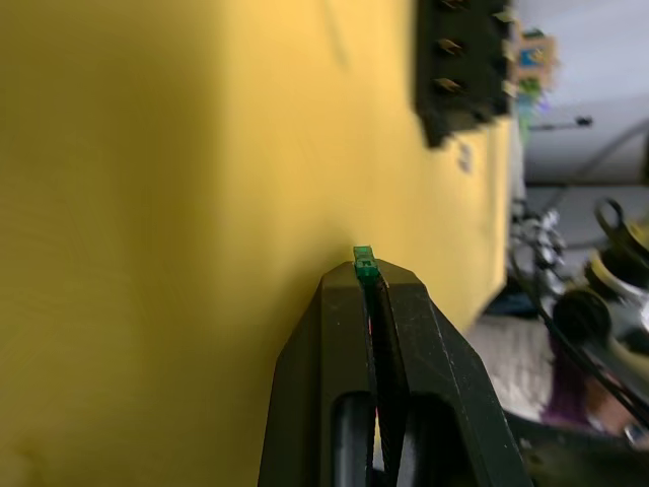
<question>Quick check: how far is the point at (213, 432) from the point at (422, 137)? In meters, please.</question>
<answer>roughly 0.142 meters</answer>
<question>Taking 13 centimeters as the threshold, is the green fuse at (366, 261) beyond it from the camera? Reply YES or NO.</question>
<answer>NO</answer>
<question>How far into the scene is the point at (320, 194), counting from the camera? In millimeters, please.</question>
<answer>roughly 100 millimeters</answer>
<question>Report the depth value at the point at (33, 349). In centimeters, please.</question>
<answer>roughly 4.8 centimeters</answer>
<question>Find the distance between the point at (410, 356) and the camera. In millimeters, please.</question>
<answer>roughly 61 millimeters</answer>
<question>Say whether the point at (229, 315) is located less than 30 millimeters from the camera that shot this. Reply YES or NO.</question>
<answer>NO</answer>
